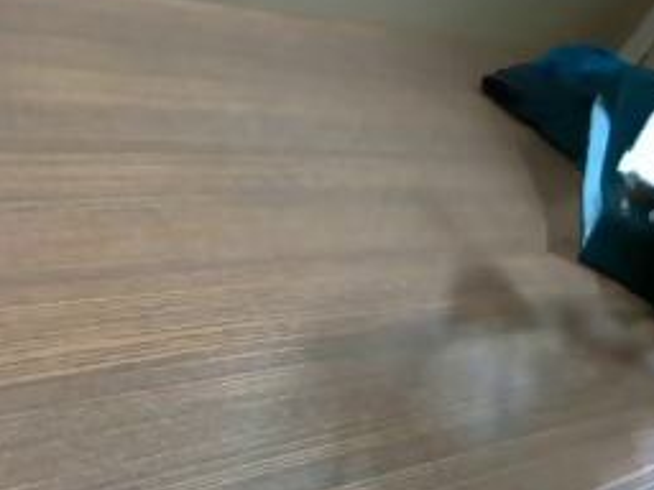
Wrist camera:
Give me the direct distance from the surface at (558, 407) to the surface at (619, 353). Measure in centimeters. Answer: 9.0cm
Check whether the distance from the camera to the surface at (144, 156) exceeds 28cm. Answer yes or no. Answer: Yes
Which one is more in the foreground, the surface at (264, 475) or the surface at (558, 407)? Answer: The surface at (264, 475)
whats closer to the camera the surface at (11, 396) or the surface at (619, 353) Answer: The surface at (11, 396)
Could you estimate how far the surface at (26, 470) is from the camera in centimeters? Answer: 28.9cm
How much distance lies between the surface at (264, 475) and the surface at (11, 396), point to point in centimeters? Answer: 10.1cm
